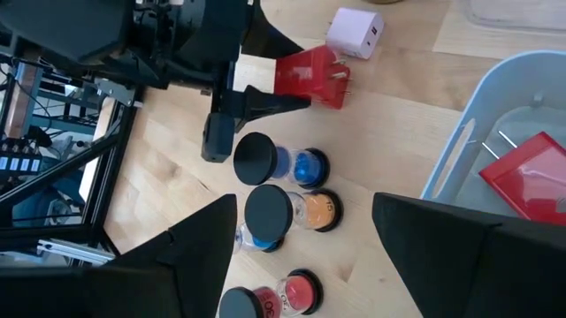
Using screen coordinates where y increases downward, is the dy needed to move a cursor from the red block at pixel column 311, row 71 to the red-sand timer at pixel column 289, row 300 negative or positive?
Positive
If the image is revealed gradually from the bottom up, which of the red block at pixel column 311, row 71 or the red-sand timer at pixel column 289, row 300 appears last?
The red block
